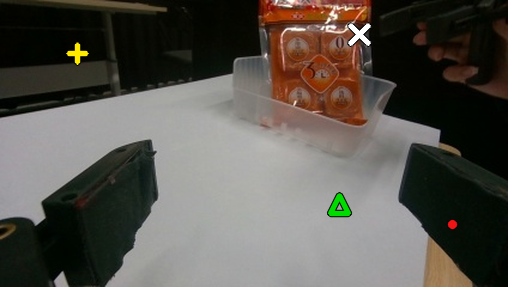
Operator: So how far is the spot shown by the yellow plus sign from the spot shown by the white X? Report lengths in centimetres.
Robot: 201.7
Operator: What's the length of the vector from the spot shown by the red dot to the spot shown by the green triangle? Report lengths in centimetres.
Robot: 20.3
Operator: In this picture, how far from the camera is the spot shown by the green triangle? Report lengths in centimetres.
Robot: 26.9
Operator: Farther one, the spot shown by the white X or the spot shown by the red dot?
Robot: spot shown by the white X
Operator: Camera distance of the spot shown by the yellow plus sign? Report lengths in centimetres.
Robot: 178.3
